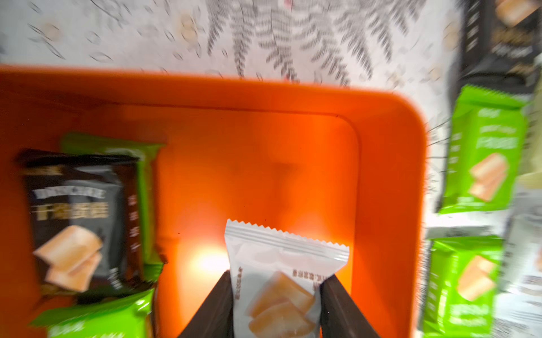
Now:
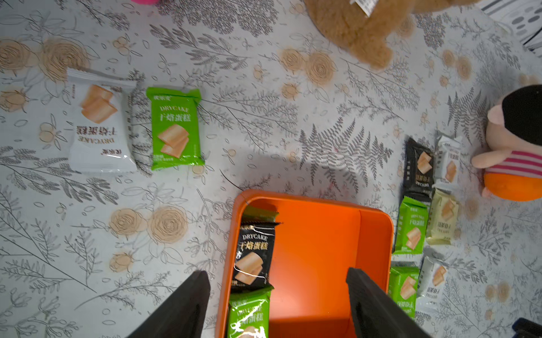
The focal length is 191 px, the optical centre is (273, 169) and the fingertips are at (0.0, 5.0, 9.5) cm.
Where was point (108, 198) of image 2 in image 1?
out of view
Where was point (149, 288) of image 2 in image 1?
out of view
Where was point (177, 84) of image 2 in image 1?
out of view
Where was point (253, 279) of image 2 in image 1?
[86, 280]
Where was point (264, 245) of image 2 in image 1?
[100, 209]
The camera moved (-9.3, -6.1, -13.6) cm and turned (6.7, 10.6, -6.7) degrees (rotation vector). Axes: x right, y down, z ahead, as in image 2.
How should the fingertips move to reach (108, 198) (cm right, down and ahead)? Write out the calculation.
Same point in image 1: out of view, so can't triangulate
Estimated depth: about 19.9 cm
Right of the camera: about -17.3 cm
Down from the camera: about 2.8 cm
Offset = (right, down, depth) - fingertips = (-17.3, 2.8, 19.9) - (0.0, 5.0, 9.5) = (-17.3, -2.2, 10.4) cm
Would the fingertips close on that exact spot? no
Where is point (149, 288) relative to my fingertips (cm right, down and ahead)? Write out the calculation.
Same point in image 1: out of view, so can't triangulate
Estimated depth: about 20.9 cm
Right of the camera: about -13.7 cm
Down from the camera: about 12.2 cm
Offset = (right, down, depth) - fingertips = (-13.7, 12.2, 20.9) - (0.0, 5.0, 9.5) = (-13.7, 7.2, 11.4) cm
Would the fingertips close on that exact spot? no
